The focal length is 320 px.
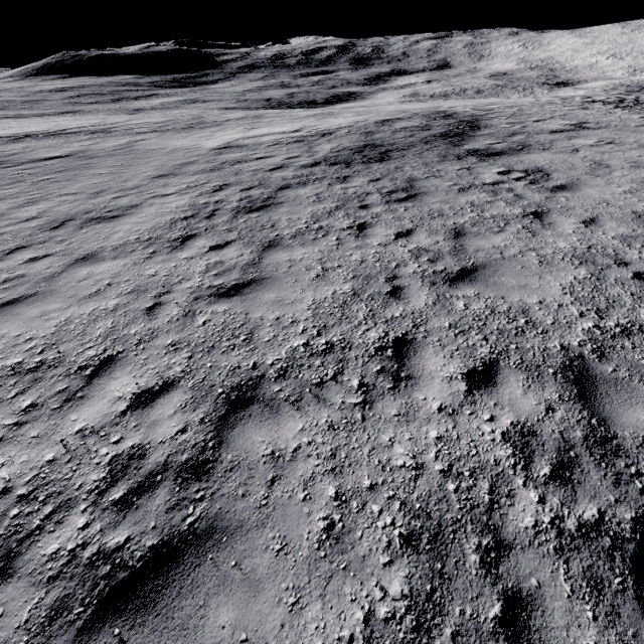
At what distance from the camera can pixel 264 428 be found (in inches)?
141

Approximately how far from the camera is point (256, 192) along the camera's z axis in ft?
33.0

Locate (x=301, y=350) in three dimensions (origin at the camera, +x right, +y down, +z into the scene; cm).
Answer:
(-29, 40, 449)

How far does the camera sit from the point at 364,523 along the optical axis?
9.23 ft

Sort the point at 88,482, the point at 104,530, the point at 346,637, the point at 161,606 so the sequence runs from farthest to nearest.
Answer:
the point at 88,482 → the point at 104,530 → the point at 161,606 → the point at 346,637

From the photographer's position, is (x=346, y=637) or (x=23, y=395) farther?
(x=23, y=395)

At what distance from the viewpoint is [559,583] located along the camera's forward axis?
2.45 m

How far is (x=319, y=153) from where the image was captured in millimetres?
13742

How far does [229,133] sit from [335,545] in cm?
2138

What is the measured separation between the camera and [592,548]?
8.54ft

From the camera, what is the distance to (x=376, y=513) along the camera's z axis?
9.42ft

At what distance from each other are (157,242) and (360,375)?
614 cm

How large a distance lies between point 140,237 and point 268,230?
3125mm

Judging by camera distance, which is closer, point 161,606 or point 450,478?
point 161,606

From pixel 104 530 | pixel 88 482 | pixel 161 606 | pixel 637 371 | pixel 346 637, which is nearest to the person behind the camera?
pixel 346 637

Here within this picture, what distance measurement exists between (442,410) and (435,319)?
63.9 inches

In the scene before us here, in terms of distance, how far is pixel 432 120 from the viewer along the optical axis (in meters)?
19.5

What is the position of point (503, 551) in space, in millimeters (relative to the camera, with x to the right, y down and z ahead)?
(1474, 1866, 2613)

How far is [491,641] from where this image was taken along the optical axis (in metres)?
2.24

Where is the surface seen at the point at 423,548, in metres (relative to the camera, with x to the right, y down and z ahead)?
(0.83, 1.87, 2.65)

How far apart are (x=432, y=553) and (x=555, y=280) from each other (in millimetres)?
4930

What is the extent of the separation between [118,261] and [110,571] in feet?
19.8

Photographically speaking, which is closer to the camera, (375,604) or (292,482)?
(375,604)
